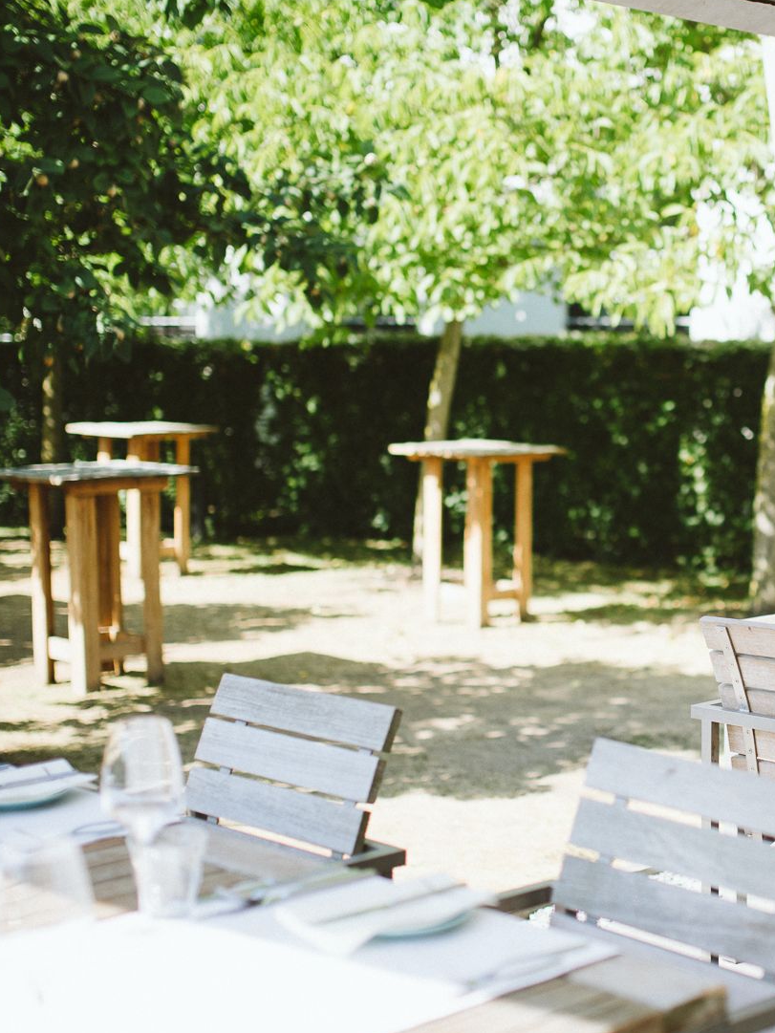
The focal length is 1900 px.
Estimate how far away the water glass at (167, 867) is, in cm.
201.3
